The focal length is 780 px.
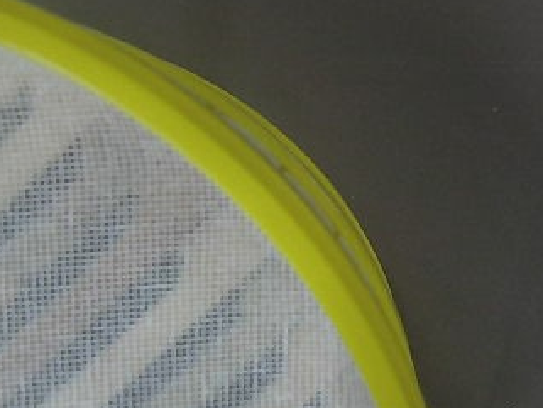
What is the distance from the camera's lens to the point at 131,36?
9.44 inches

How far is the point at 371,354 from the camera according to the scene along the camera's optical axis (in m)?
0.126

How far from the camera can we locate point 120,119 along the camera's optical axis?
145 millimetres

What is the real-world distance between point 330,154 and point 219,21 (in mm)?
50

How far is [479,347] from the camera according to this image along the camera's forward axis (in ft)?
0.781

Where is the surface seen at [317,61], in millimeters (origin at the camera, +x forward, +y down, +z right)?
(235, -42, 14)

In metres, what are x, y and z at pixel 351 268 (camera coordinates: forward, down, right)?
(0.127, 0.010, 0.013)

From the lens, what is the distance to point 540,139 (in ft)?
0.755

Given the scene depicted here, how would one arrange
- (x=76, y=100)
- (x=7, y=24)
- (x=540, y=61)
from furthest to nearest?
(x=540, y=61) > (x=76, y=100) > (x=7, y=24)

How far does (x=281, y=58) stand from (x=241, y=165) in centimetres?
13.6

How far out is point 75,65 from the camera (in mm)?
100

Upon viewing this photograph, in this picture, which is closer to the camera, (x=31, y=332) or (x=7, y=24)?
(x=7, y=24)

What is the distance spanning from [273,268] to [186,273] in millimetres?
16

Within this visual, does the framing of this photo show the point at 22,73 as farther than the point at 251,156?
Yes

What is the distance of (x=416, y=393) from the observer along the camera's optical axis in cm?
13.3

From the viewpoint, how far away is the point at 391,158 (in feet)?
0.772

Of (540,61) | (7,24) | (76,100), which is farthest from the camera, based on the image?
(540,61)

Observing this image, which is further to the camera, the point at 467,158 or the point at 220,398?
the point at 467,158

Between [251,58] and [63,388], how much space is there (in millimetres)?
117

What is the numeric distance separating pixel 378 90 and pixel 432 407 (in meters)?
0.100

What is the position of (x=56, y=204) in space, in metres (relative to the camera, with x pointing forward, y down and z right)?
(0.151, 0.000, -0.039)

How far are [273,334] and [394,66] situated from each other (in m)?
0.113

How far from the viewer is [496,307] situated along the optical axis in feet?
0.776
